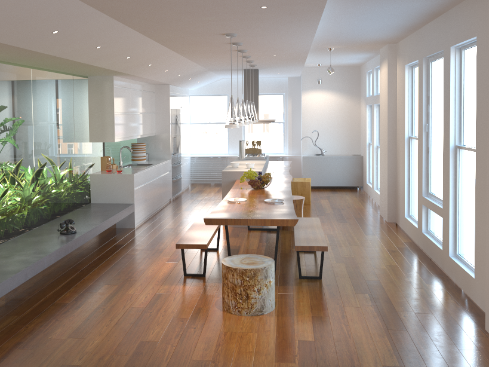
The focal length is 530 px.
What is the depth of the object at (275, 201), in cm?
588.6
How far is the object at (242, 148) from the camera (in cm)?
981.6
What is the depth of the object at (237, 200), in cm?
598.1
